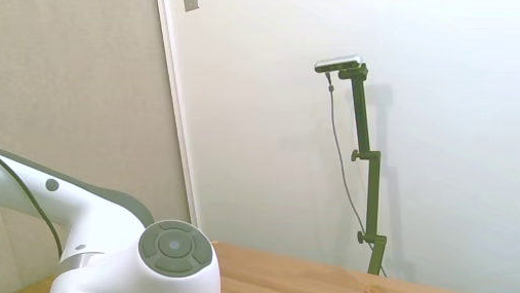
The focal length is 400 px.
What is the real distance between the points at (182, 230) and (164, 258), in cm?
3.8
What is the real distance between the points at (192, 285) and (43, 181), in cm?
19.9
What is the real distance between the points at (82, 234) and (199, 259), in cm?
14.4
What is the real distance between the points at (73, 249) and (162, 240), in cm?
11.1
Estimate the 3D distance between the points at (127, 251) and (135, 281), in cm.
3.0
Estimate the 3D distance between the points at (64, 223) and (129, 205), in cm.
8.1
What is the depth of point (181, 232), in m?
0.40
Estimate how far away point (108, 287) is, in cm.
38.3
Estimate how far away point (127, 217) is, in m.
0.46
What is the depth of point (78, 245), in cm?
42.9
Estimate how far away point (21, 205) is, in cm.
44.2
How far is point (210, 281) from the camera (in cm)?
39.0
